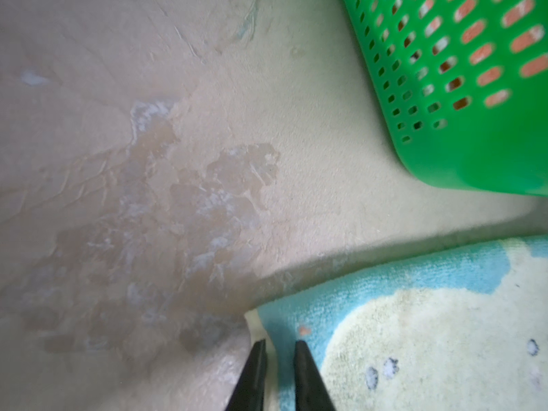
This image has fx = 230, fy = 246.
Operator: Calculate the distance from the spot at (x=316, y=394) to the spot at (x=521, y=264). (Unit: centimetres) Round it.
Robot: 17 cm
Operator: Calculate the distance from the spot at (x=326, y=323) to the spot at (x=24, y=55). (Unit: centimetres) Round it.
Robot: 17 cm
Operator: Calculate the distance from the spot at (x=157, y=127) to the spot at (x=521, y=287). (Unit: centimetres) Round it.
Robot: 24 cm
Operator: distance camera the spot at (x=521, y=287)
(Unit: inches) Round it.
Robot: 6 in
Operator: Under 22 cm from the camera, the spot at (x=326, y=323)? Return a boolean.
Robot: true
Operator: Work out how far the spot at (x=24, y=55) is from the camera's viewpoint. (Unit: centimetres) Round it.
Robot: 10 cm
